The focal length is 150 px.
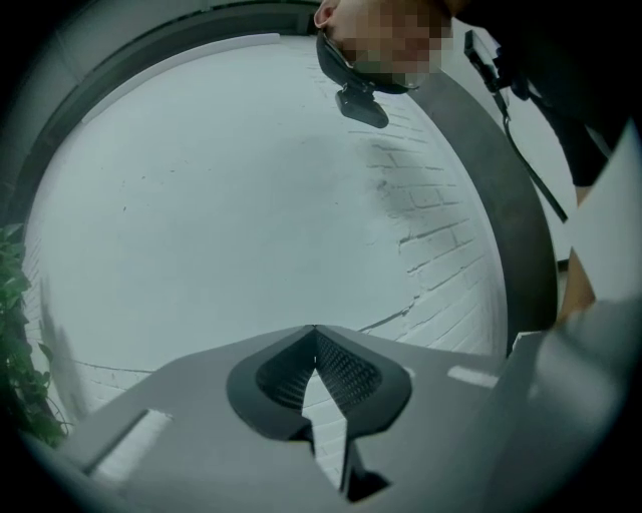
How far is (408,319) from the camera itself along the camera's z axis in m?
0.262

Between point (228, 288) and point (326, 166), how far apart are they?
0.902 feet

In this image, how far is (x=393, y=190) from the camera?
0.954ft

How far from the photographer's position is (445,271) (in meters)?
0.296

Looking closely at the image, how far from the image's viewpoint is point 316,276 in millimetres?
238

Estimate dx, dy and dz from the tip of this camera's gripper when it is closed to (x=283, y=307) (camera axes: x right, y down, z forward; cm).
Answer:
(-6.8, 2.7, 11.5)

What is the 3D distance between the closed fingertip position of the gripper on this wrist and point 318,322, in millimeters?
134

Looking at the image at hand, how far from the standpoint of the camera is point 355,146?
28.6cm

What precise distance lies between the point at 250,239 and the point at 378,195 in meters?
0.251

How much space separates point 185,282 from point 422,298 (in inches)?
17.54

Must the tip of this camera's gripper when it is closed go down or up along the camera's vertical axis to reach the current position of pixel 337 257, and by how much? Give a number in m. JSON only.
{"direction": "up", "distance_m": 0.051}

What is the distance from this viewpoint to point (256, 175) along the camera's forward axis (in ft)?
0.774

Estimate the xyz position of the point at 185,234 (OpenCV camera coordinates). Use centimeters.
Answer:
(-23.1, -3.5, 20.3)

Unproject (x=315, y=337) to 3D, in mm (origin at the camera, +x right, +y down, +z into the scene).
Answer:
(-5, 57, 98)

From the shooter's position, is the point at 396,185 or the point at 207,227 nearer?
the point at 207,227

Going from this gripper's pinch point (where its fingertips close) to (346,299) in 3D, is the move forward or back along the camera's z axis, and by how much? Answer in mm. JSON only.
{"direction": "forward", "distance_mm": 134}

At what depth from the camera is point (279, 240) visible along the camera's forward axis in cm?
23.3

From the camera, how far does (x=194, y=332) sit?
0.196 meters

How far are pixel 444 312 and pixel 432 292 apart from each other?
6.7 cm

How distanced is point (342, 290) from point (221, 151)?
1.133ft

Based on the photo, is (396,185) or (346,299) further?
(396,185)

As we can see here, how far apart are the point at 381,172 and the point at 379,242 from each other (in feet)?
0.522

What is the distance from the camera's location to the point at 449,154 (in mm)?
373

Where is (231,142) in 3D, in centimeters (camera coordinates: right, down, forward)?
(-18.0, -22.4, 23.2)
